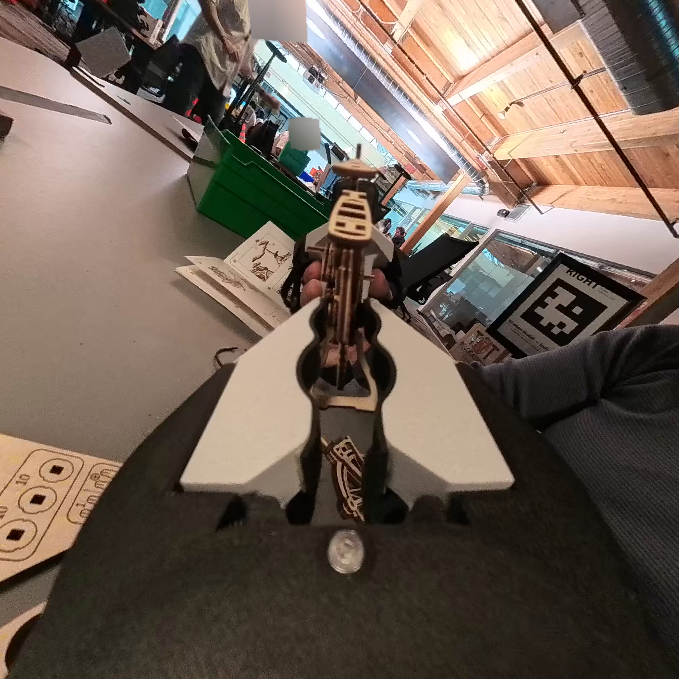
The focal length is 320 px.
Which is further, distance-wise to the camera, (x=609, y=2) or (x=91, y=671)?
(x=609, y=2)

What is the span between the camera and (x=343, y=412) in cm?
29.4

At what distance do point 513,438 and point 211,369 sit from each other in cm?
19.8

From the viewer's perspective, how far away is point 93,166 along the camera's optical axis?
348mm

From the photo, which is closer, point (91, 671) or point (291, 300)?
point (91, 671)

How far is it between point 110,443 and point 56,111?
485 millimetres

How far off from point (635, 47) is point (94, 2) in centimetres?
442.3

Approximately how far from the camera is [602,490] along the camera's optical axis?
0.953 feet

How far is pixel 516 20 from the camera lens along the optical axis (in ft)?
10.973

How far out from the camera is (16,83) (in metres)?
0.388

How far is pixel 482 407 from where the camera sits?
0.263 feet

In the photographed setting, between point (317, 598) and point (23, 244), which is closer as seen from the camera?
point (317, 598)

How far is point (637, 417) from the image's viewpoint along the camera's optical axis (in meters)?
0.311

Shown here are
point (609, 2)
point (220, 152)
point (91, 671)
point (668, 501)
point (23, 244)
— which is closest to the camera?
point (91, 671)

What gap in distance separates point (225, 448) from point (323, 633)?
0.039 metres

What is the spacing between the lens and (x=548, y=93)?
3794 millimetres

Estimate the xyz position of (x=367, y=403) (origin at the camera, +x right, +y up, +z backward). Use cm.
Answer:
(1.2, -2.8, -13.9)

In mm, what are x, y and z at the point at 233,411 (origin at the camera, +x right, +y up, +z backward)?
(-26, -18, -80)

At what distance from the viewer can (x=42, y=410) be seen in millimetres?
137

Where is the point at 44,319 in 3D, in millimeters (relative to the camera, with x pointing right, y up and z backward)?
(-152, 10, -170)

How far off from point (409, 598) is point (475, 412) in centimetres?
4.5

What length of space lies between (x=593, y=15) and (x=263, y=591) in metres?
3.120

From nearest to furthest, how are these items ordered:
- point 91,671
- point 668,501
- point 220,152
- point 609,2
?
point 91,671, point 668,501, point 220,152, point 609,2
